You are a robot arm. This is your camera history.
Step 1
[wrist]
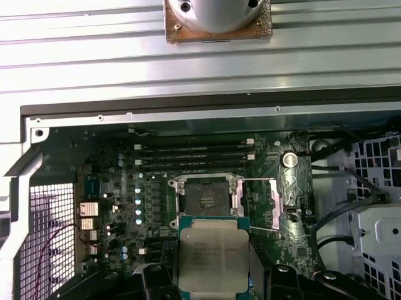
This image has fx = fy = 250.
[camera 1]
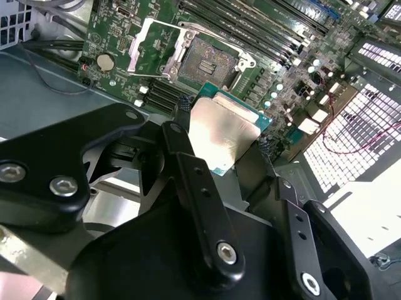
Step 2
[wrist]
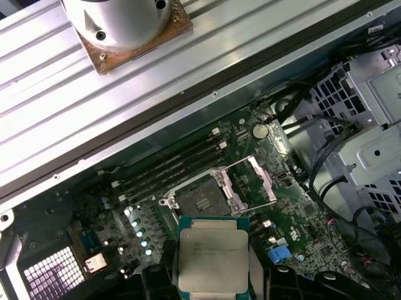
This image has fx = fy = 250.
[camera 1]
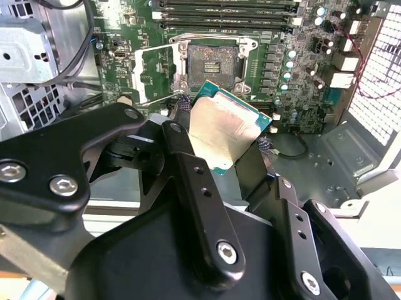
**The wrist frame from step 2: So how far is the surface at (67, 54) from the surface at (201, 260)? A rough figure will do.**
Looks like 0.37 m.

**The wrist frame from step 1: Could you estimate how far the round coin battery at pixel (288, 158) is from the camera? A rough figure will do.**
0.33 m from the camera.

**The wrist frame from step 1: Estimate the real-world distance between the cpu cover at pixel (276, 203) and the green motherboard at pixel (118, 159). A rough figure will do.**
It comes to 0.22 m.

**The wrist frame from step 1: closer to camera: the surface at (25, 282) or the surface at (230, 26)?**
The surface at (25, 282) is the nearer one.

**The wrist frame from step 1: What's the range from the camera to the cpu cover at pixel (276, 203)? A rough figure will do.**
Roughly 0.33 m.

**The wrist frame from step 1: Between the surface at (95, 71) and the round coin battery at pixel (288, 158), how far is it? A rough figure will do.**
About 0.31 m apart.

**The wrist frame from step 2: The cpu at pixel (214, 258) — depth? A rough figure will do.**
0.15 m from the camera.

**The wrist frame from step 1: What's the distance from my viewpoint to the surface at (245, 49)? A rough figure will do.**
It's roughly 0.37 m from the lens.

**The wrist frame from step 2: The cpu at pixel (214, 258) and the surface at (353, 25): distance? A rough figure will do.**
About 0.20 m apart.

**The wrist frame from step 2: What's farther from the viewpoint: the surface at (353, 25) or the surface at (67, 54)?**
I think the surface at (67, 54).

